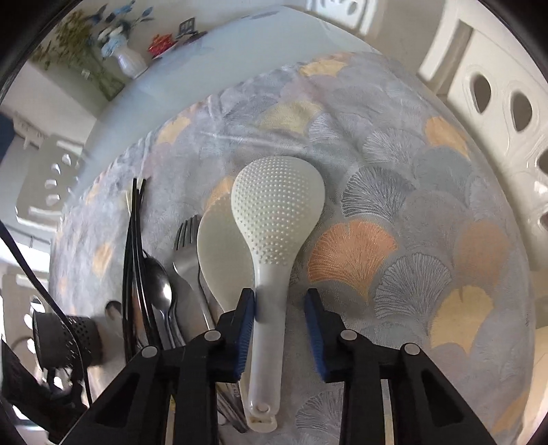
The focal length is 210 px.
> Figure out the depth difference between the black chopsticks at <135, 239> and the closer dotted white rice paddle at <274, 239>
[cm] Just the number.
2.8
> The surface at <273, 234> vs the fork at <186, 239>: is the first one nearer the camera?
yes
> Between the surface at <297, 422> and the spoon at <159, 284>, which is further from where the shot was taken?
spoon at <159, 284>
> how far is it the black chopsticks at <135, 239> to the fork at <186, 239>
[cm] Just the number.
5.3
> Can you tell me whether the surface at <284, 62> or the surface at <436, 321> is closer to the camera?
surface at <436, 321>
